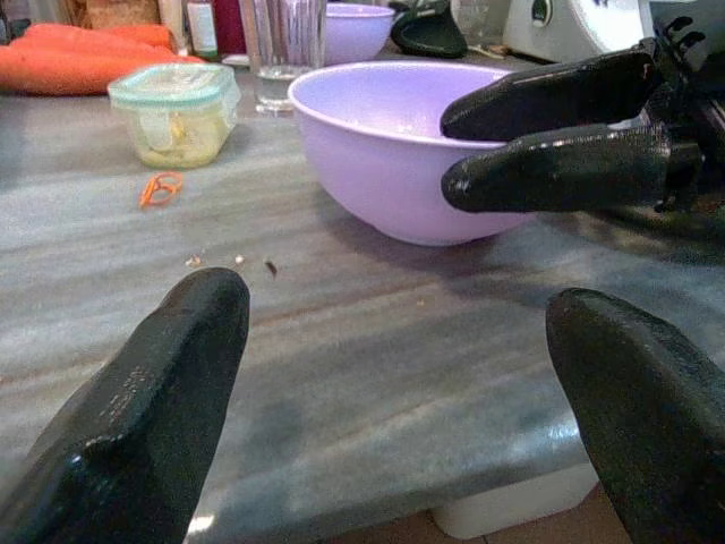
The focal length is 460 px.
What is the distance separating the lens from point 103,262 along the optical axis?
200 millimetres

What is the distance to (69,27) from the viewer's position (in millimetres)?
463

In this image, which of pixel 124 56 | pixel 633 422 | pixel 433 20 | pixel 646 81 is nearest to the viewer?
pixel 633 422

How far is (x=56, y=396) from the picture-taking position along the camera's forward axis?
5.53 inches

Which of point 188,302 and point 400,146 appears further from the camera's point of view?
point 400,146

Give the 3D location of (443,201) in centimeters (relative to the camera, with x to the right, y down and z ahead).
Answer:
(2.9, -2.7, 17.3)

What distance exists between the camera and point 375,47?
0.541 metres

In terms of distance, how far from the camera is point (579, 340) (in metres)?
0.089

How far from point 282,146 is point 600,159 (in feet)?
0.788

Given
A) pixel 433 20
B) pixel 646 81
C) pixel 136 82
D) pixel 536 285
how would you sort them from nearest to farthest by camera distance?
pixel 646 81, pixel 536 285, pixel 136 82, pixel 433 20

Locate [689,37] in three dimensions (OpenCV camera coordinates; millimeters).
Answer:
(104, -75, 147)

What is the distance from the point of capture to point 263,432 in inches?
5.25

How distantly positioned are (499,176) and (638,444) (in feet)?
0.301

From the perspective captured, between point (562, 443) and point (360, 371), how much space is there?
0.066 metres

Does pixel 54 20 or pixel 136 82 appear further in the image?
pixel 54 20

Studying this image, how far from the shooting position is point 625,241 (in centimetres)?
23.2

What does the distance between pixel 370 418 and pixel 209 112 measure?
21.8cm

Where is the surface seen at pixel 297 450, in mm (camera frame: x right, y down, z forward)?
(-19, 50, 129)

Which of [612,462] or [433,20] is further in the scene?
[433,20]

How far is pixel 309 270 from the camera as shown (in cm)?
20.1

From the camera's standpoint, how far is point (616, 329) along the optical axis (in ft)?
0.260

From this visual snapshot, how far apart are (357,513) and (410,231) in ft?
0.379

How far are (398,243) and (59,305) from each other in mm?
144
